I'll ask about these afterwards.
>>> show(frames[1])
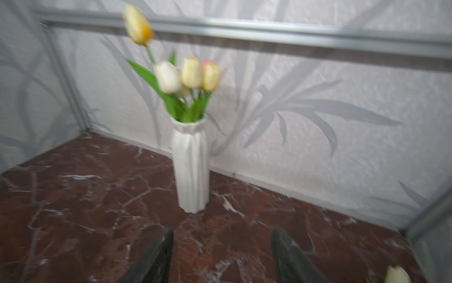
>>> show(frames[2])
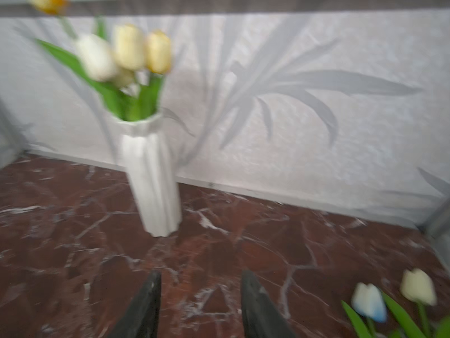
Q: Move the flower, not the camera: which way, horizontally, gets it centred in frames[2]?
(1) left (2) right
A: (1)
